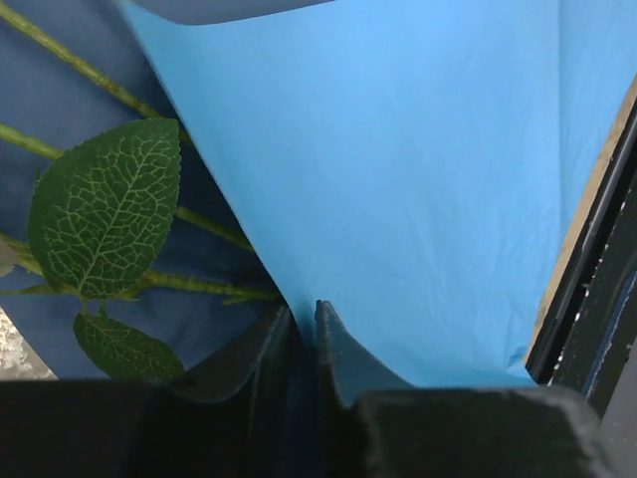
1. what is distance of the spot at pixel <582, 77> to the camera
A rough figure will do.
around 29 cm
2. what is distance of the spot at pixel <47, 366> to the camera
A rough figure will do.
around 17 cm
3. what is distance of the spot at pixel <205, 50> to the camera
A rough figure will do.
around 16 cm
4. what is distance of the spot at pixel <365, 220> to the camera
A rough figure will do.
around 22 cm
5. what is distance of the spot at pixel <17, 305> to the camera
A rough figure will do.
around 16 cm
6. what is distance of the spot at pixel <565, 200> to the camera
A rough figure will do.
around 31 cm
